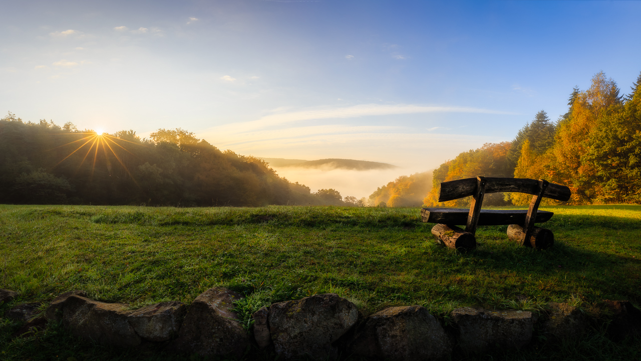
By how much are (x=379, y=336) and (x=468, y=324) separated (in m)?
1.18

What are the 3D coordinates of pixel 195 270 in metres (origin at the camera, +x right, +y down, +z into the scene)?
(-2.36, 1.70, 5.10)

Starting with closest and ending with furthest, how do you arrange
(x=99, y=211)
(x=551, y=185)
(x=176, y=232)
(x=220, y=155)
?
(x=551, y=185), (x=176, y=232), (x=99, y=211), (x=220, y=155)

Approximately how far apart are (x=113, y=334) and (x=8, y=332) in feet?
4.99

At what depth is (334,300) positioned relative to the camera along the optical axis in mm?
3412

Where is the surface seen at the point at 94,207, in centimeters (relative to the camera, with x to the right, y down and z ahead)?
(-1211, 147, 1449)

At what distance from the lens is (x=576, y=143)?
31172mm

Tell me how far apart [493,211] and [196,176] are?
1336 inches

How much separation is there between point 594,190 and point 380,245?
36.6m

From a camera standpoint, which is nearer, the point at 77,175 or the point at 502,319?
the point at 502,319

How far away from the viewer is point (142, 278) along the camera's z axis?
15.9 ft

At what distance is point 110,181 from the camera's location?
1138 inches

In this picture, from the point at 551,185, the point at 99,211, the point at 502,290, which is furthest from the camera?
the point at 99,211

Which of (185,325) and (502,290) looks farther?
(502,290)

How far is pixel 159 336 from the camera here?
3.43 metres

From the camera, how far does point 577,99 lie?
3397 centimetres

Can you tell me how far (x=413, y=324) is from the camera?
3.37m

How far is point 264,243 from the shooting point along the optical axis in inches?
271

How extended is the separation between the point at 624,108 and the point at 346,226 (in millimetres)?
35073

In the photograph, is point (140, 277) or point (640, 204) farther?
point (640, 204)

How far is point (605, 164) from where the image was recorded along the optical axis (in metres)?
26.5

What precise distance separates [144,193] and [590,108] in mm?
52961

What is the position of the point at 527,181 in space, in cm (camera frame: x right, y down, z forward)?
(506, 2, 661)
